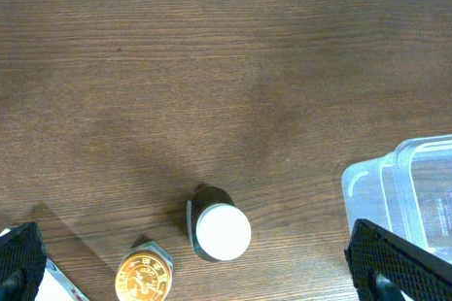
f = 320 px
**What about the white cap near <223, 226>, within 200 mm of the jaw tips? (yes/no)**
Yes.

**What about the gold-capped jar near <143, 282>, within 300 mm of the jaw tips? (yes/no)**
Yes.

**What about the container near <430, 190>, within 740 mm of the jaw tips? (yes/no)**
Yes.

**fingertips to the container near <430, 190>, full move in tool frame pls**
226 mm right, then 118 mm down, then 176 mm forward.

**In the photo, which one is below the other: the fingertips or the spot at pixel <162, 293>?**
The spot at pixel <162, 293>.

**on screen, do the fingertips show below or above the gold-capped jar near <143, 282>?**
Above.

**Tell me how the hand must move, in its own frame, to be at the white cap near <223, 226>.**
14 mm right, then 56 mm down, then 63 mm forward.

